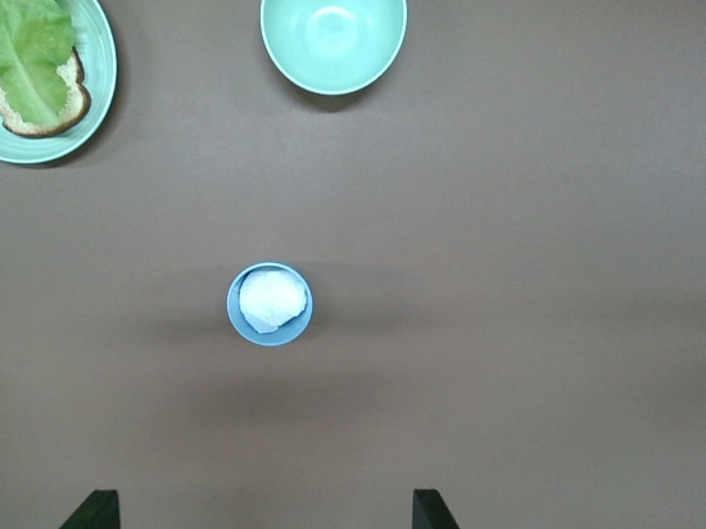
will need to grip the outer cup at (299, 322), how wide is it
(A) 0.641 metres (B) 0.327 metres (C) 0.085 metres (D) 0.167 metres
C
